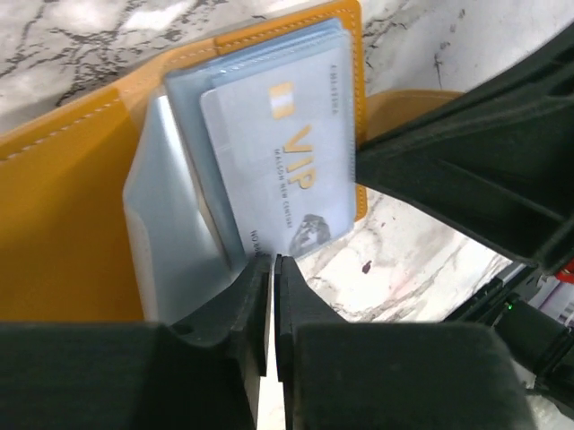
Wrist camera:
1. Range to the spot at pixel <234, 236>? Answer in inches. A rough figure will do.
5 inches
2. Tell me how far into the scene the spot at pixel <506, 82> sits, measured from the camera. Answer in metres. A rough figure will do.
0.12 metres
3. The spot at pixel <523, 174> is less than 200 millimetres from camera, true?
Yep
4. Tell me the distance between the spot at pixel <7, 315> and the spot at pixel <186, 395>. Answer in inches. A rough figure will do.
4 inches
